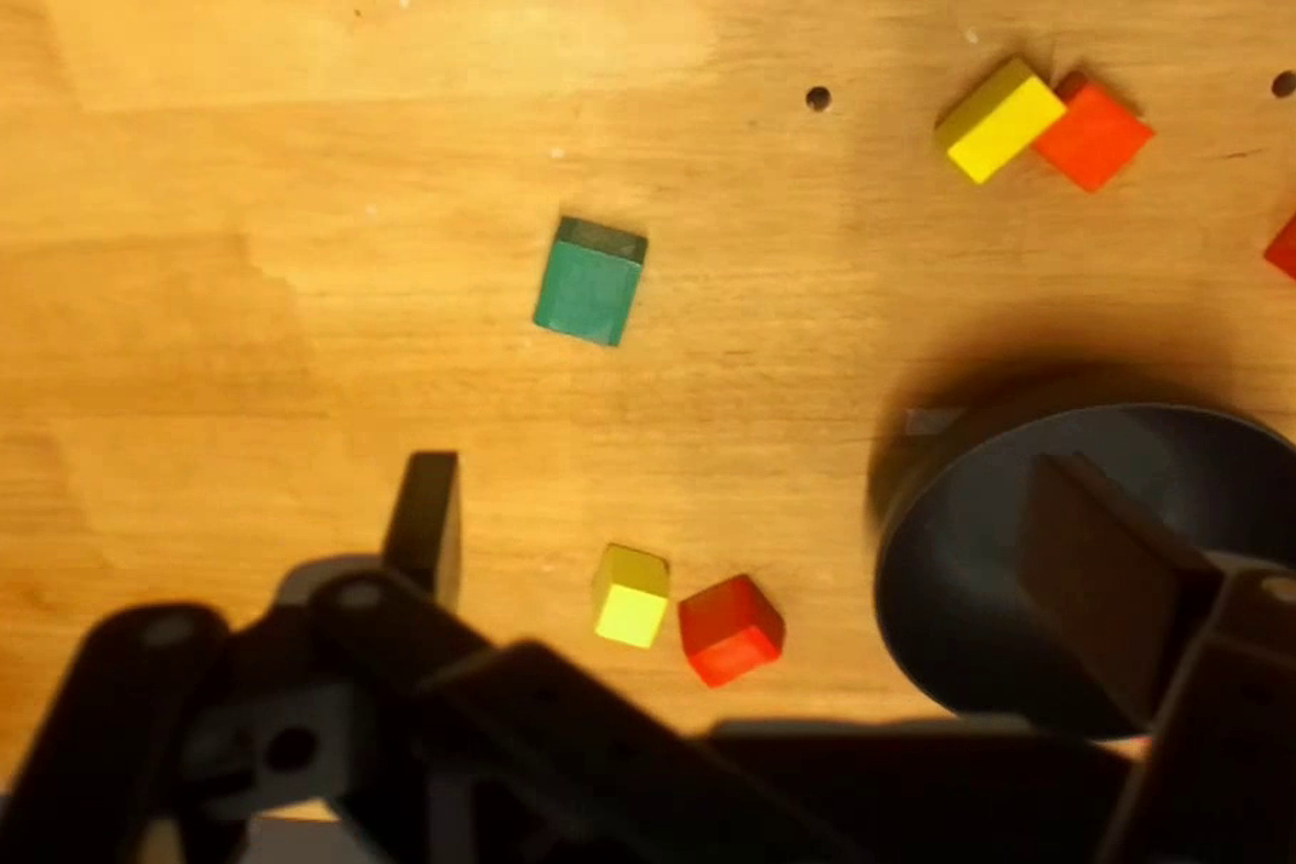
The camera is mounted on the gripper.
Measured from the camera, the closer of the pale yellow block near (630,592) and the green block near (592,283) is the green block.
The breadth of the green block near (592,283) is about thirty-seven millimetres.
The span of the red block near (730,630) from edge to edge is forty-nine millimetres.
Measured from the camera, the red block near (730,630) is four hundred ninety-four millimetres away.
